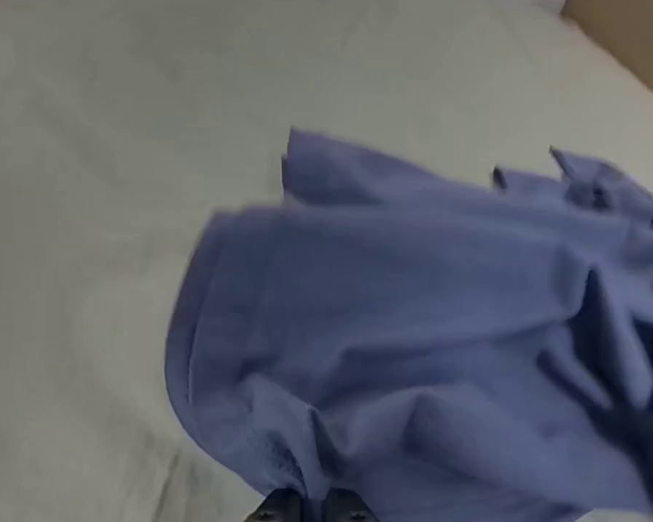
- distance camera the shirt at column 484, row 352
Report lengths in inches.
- Approx. 6.6 inches.
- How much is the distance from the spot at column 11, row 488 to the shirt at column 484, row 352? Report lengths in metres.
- Approx. 0.203 metres.
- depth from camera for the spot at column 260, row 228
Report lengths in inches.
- Approx. 7.4 inches.
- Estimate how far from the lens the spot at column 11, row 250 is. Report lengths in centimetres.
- Approx. 17.3 centimetres.
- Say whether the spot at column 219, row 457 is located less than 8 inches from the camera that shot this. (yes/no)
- Yes.
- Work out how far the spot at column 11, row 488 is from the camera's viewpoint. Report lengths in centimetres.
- Approx. 10.8 centimetres.
